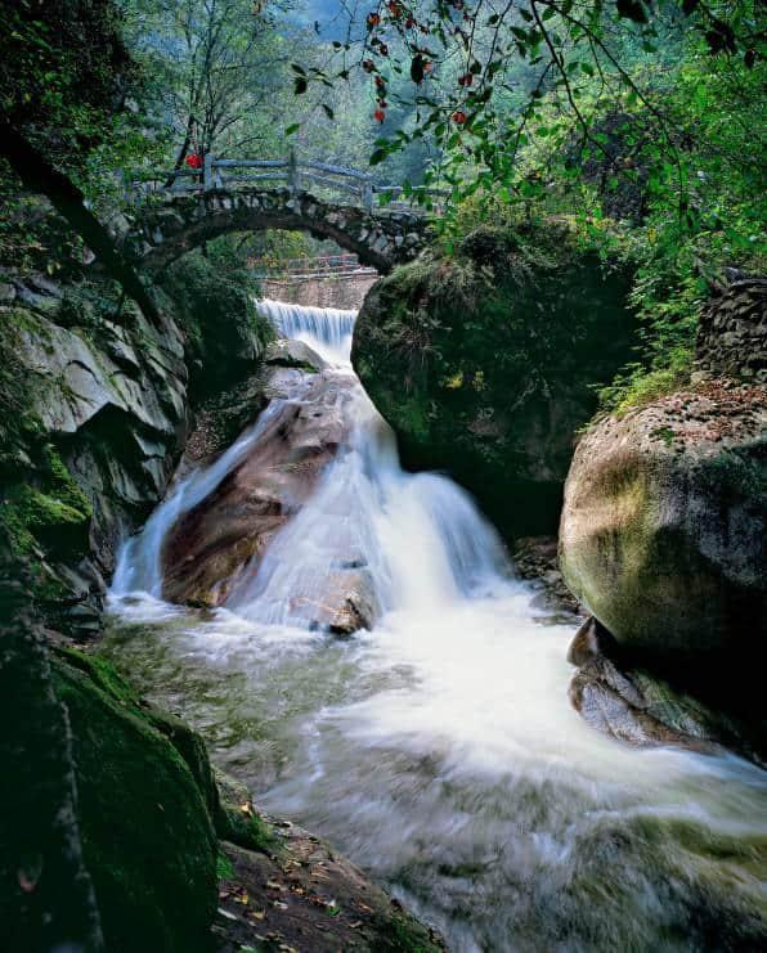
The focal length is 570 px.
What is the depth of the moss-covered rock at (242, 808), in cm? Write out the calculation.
Edge pixels: (213, 775), (271, 851)
Actual span ~ 43.2 cm
Span in pixels = sqrt((271 - 213)**2 + (851 - 775)**2) = 96 px
Distance from the camera = focal length * actual span / span in pixels = 570 * 43.2 / 96 = 256.5 cm
